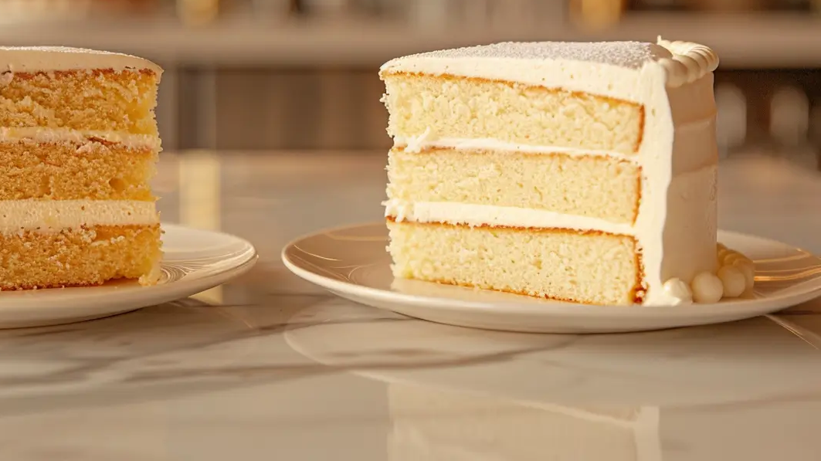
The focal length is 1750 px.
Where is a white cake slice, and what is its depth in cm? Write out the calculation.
Position in the image: (559, 172)
Edges: (397, 145), (714, 195)
Apparent span = sqrt((714 - 397)^2 + (195 - 145)^2) = 321 px
True span: about 11.1 cm
Depth = focal length * true span / apparent span = 1750 * 11.1 / 321 = 60.5 cm
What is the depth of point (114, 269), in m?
0.616
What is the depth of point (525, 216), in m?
0.620
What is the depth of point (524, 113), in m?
0.615
